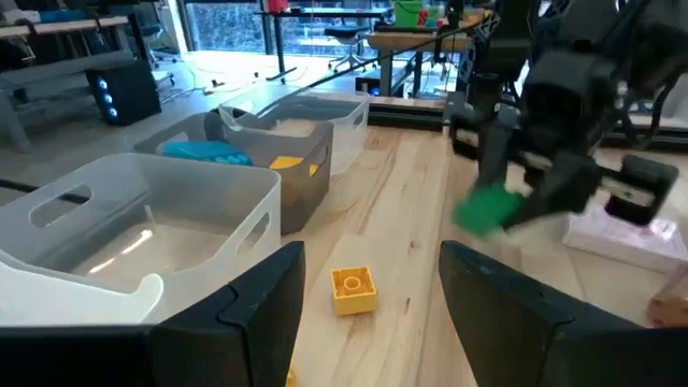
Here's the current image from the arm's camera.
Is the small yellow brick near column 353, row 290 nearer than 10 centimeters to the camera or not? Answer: nope
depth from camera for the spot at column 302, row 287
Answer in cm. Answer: 10.0 centimeters
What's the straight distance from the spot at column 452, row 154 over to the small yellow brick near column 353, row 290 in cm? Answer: 33.6 centimeters
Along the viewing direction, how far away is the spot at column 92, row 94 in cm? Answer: 306.1 centimeters
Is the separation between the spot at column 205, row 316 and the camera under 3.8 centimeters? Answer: nope
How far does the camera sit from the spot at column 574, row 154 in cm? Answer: 28.6 centimeters
